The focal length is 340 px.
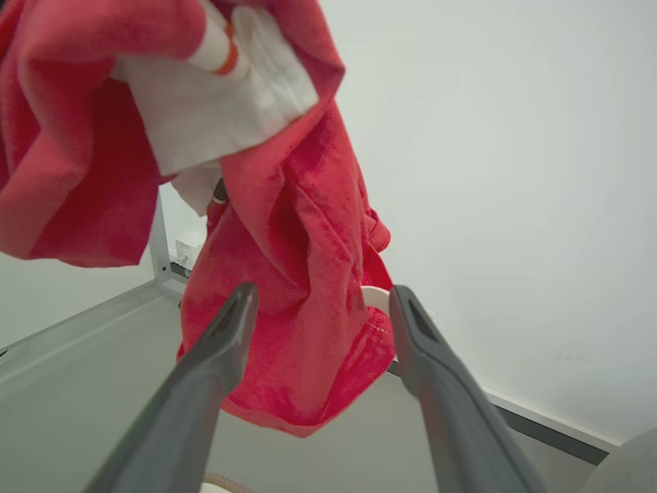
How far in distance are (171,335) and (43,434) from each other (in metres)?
0.33

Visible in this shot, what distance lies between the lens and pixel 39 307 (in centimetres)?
68.6

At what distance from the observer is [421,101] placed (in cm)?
57.9

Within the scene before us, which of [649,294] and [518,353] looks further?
[518,353]

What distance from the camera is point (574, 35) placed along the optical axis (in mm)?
451

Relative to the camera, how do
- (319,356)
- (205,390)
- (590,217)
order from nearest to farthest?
(205,390) < (319,356) < (590,217)

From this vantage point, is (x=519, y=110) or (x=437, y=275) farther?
(x=437, y=275)

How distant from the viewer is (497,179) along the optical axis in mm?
552

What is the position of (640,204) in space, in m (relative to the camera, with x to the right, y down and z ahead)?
(0.441, -0.060, 0.462)

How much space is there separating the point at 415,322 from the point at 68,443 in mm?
765

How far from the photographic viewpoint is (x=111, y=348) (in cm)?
79.1

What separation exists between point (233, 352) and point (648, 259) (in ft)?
2.06

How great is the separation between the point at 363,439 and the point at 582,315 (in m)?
0.45

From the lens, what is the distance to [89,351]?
30.48 inches

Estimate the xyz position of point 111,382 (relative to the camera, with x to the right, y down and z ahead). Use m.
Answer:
(-0.475, 0.296, 0.699)

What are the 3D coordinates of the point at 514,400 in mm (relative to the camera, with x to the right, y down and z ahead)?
(374, 309, 644)

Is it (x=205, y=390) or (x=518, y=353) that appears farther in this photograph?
(x=518, y=353)

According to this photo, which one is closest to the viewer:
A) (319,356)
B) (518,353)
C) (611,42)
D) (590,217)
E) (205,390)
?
(205,390)

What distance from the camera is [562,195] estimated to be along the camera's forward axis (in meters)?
0.51

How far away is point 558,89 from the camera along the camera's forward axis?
1.568 feet

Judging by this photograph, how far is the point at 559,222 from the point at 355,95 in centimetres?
40.9

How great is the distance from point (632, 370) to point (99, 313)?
112.7 cm

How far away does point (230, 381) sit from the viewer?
3.28 inches
